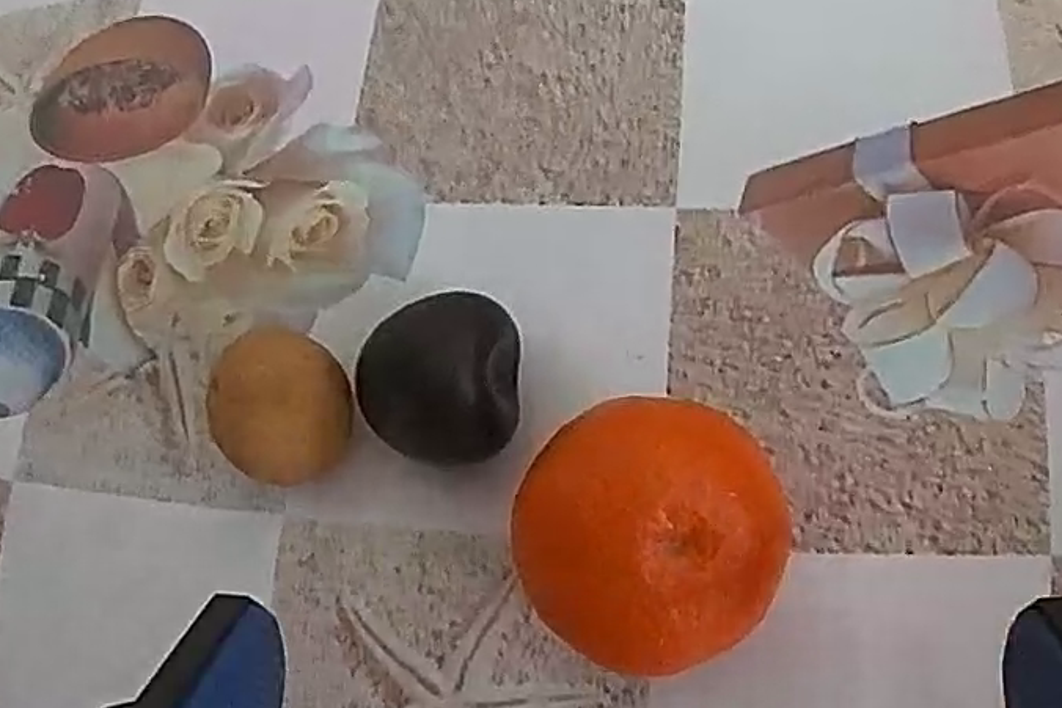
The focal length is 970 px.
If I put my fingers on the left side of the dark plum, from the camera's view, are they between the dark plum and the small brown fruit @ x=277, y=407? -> yes
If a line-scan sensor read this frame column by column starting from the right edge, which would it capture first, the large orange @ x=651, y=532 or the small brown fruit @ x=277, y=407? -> the large orange
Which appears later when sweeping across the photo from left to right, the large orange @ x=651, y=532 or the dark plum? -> the large orange
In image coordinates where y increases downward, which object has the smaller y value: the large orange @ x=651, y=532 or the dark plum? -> the dark plum
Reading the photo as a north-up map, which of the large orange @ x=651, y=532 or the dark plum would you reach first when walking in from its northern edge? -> the dark plum
